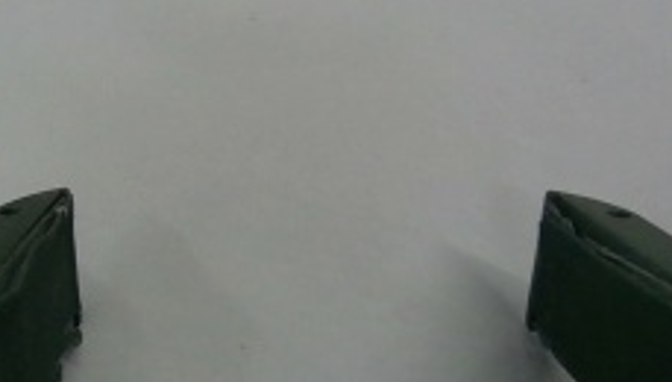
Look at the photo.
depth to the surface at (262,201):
0.12 meters
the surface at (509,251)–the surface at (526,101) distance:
0.04 meters
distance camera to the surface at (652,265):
0.08 meters
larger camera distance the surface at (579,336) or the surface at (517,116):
the surface at (517,116)
